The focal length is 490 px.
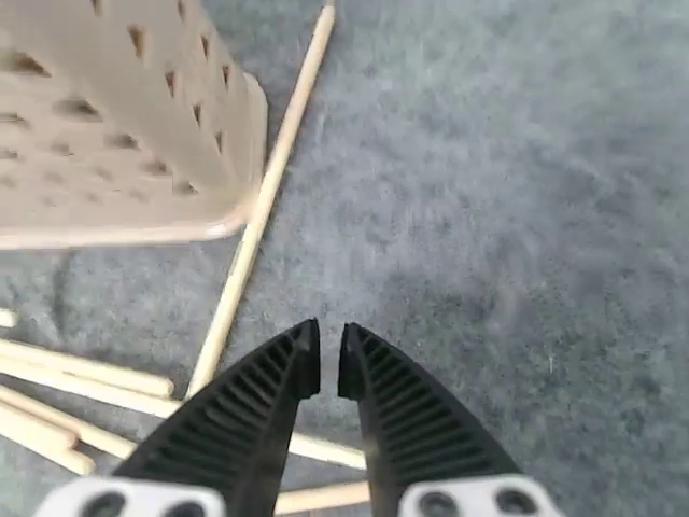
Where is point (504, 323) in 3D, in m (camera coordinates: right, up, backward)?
(0.057, -0.024, -0.171)

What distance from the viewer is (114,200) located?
7.11 inches

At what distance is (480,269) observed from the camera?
17.9cm

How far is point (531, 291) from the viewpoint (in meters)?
0.172

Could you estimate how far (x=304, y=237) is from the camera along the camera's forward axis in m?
0.199

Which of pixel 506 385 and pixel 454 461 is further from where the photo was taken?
pixel 506 385

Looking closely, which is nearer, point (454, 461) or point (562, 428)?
point (454, 461)

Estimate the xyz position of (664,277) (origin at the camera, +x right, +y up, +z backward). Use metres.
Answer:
(0.108, -0.008, -0.162)

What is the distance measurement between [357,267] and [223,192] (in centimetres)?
5.9

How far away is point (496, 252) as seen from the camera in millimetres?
179

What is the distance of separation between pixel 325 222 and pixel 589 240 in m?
0.097

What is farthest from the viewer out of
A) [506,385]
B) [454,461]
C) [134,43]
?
[506,385]

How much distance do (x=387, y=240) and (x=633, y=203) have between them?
87 millimetres

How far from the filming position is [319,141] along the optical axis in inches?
8.21

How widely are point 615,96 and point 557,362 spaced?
0.101 m

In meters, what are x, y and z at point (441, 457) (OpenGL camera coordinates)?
(0.018, -0.035, -0.085)

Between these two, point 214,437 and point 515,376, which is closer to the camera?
point 214,437

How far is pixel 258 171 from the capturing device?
0.203m

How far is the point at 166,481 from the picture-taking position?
0.078 m

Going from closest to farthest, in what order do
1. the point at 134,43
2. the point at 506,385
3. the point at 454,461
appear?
the point at 454,461, the point at 134,43, the point at 506,385

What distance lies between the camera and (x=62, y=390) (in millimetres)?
197

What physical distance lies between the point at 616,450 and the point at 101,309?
199 mm

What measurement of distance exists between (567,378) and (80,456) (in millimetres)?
177
